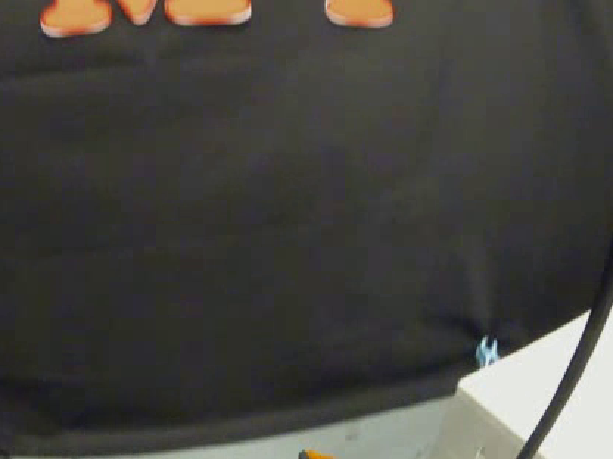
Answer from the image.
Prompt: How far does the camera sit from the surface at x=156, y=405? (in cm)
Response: approximately 104.2 centimeters

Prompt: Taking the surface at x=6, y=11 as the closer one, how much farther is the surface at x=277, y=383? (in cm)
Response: approximately 55.6 centimeters

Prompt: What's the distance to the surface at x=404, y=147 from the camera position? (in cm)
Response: approximately 103.8 centimeters

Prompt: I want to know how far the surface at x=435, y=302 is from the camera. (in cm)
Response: approximately 125.6 centimeters

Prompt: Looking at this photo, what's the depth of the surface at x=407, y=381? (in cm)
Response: approximately 133.9 centimeters

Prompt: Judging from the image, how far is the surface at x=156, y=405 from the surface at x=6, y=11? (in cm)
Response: approximately 104.0 centimeters

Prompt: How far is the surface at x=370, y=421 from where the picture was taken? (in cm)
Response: approximately 125.5 centimeters

